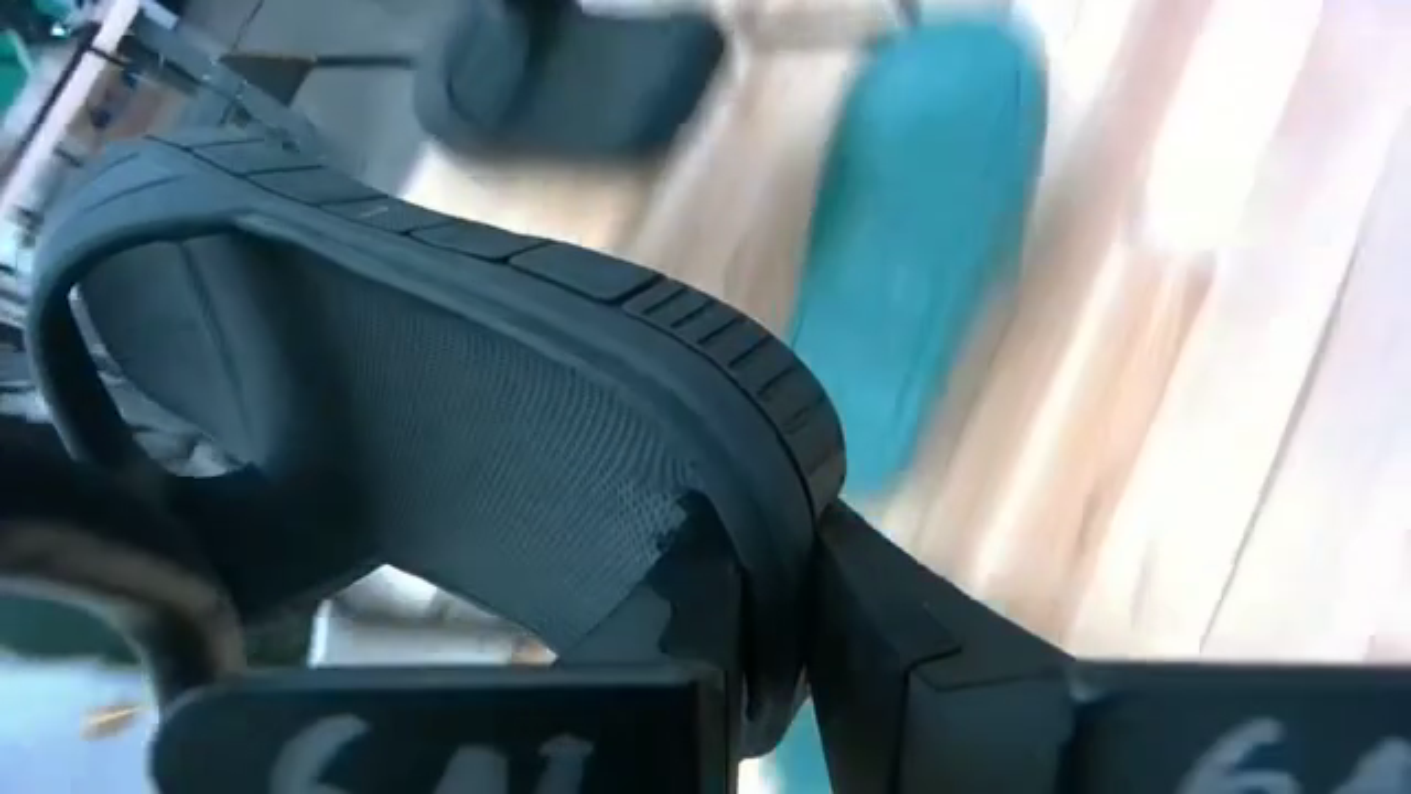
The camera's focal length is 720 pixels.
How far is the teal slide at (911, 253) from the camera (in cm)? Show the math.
True size ≈ 10.0 cm
Opposite edges: (812, 230), (1009, 276)
Size in pixels = √((1009 - 812)² + (276 - 230)²) = 202 px
Distance = focal length × true size / size in pixels = 720 × 10.0 / 202 = 35.6 cm
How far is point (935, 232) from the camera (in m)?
0.336
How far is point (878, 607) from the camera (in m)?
0.069
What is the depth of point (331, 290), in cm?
12.8
